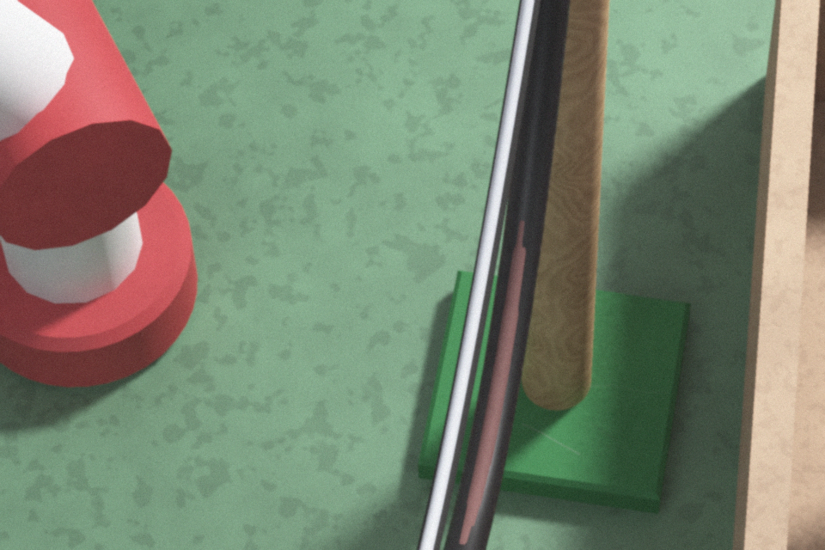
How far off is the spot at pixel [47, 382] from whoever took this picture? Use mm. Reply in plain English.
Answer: The camera depth at the spot at pixel [47, 382] is 1178 millimeters.
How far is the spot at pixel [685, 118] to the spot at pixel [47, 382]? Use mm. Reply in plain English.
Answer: distance from the spot at pixel [685, 118] to the spot at pixel [47, 382] is roughly 282 millimeters
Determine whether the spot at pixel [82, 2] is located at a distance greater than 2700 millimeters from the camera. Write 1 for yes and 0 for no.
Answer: 0
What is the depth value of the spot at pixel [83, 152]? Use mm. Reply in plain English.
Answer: Seen from the camera, the spot at pixel [83, 152] lies at a depth of 1064 millimeters.
